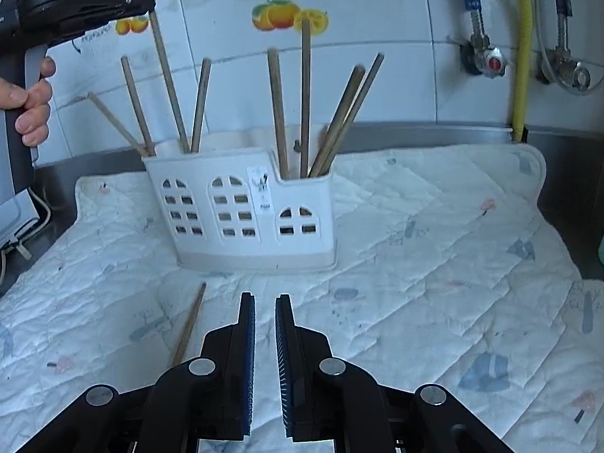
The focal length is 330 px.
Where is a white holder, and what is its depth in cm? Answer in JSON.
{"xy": [229, 211], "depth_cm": 33.1}
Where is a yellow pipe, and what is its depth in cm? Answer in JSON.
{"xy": [518, 78], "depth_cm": 30.0}
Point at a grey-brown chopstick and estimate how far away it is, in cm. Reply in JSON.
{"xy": [134, 102], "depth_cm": 29.4}
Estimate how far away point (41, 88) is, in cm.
18.5
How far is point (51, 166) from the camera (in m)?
0.61
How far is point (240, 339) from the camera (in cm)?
9.4
